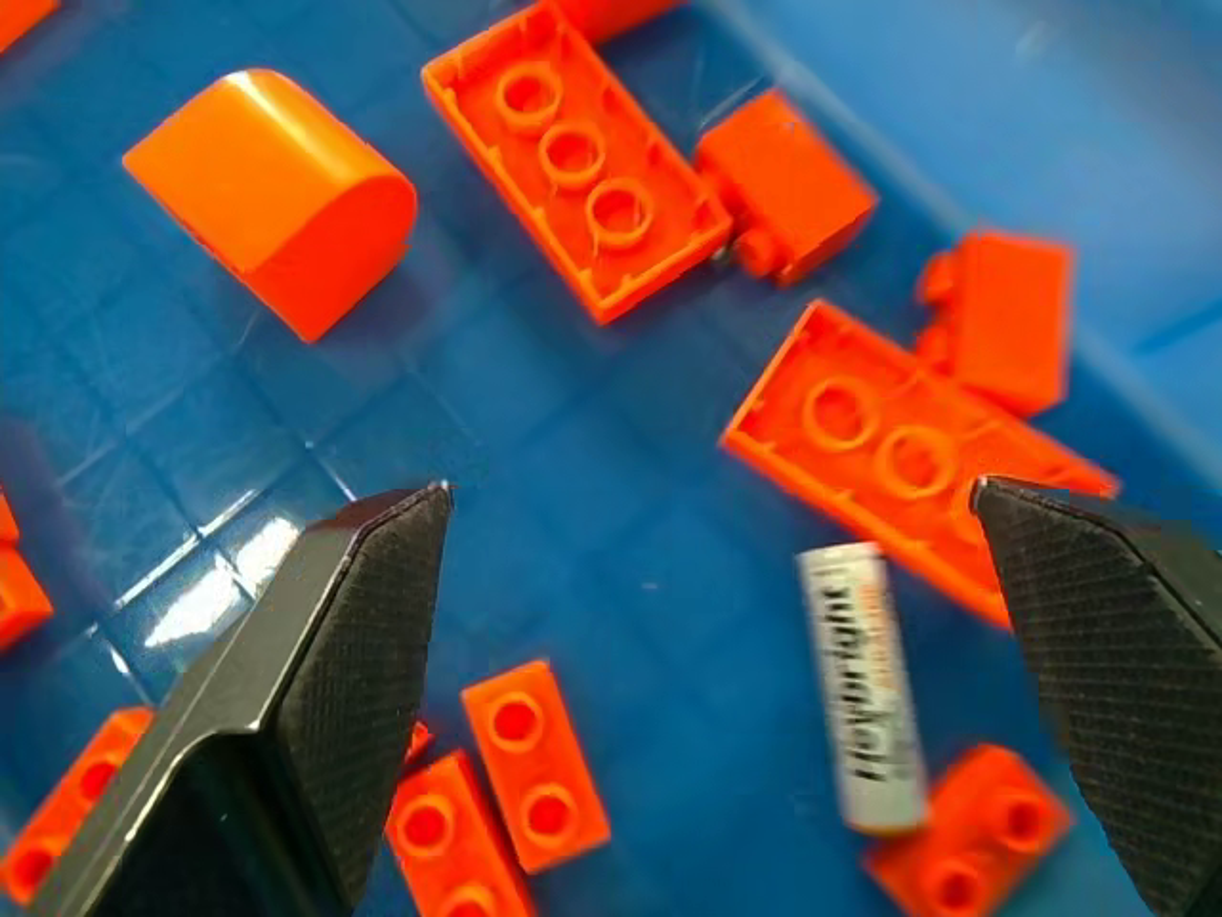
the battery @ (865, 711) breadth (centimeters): 1.3
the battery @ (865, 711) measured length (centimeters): 4.6
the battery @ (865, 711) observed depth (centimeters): 12.1
